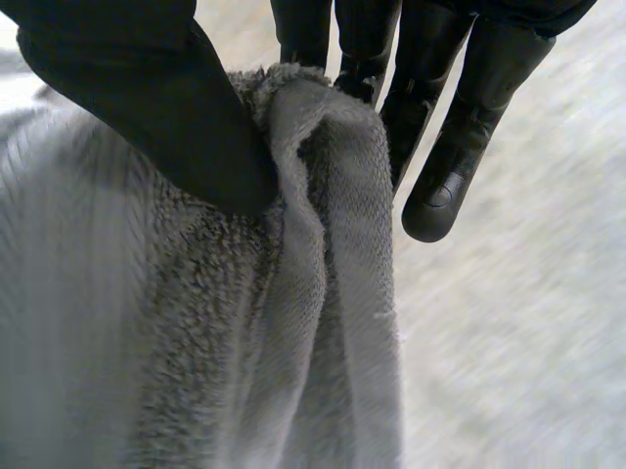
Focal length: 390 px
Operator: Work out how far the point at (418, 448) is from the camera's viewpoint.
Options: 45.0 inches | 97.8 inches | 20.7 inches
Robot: 20.7 inches
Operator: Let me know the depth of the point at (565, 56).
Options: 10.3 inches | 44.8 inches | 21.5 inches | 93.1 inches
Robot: 21.5 inches
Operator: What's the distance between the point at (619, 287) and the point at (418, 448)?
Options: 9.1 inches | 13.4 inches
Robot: 13.4 inches
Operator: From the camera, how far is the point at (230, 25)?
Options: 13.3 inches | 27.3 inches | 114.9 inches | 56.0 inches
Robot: 27.3 inches
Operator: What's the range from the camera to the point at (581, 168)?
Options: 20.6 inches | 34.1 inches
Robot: 20.6 inches
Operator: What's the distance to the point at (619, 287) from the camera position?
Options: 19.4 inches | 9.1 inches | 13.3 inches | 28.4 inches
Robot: 19.4 inches
